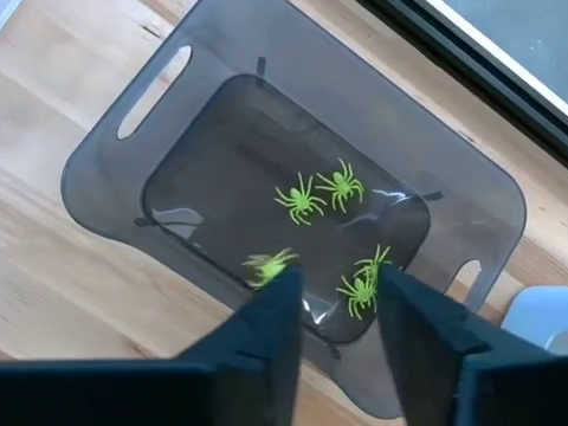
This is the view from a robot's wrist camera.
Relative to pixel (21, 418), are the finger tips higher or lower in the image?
In the image, the finger tips appear higher than pixel (21, 418).

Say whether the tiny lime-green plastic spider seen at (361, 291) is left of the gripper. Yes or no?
No.

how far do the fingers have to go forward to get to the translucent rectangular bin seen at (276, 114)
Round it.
I'd say 17 centimetres.

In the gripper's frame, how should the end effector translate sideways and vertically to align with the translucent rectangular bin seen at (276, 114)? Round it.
To center the translucent rectangular bin seen at (276, 114) on the tool axis, the gripper moves 3 centimetres left and 3 centimetres up.

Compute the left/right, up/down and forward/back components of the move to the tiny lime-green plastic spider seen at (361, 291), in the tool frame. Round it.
The gripper should go 3 centimetres right, 9 centimetres down and 13 centimetres forward.

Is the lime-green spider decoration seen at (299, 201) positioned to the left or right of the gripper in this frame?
Going by the photo, left.

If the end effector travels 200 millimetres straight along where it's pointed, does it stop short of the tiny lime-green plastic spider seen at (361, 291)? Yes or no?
No.

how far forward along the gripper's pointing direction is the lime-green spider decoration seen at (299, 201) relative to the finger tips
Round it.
15 centimetres.

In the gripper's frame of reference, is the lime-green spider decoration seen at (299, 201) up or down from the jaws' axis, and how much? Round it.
In the gripper's frame, the vertical correction needed to align with the lime-green spider decoration seen at (299, 201) is 3 centimetres down.

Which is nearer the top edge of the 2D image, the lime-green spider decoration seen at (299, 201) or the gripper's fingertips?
The lime-green spider decoration seen at (299, 201) is nearer the top of the 2D image than the gripper's fingertips.

